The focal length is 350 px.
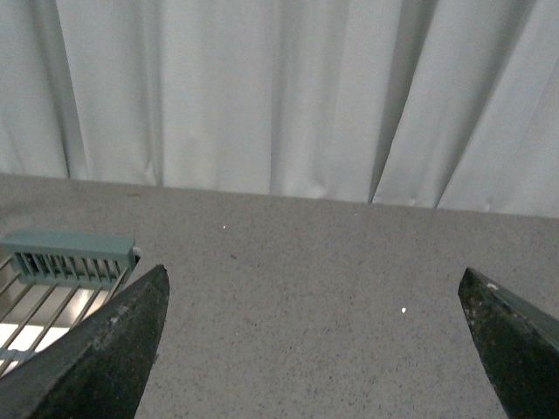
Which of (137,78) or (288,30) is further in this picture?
(137,78)

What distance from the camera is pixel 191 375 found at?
14.31 inches

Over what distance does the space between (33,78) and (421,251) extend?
697mm

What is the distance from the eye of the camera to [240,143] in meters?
0.617

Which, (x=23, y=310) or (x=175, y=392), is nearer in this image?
(x=175, y=392)

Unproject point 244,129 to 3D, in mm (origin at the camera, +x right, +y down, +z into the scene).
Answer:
(-59, -147, 600)

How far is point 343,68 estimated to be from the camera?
53.0 cm

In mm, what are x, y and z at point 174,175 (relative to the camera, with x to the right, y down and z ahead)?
(-202, -75, 670)

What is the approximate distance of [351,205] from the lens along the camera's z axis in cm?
66.2

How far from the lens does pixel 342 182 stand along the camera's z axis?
2.134 ft

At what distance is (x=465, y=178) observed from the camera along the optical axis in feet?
2.050

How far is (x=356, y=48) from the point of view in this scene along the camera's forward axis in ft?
1.677

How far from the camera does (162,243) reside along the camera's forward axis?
54.0 cm

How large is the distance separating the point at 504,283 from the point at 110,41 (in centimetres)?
70.3

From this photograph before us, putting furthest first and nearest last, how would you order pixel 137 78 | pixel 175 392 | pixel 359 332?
pixel 137 78 → pixel 359 332 → pixel 175 392

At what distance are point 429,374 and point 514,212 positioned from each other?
0.451 meters

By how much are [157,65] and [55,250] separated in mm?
322
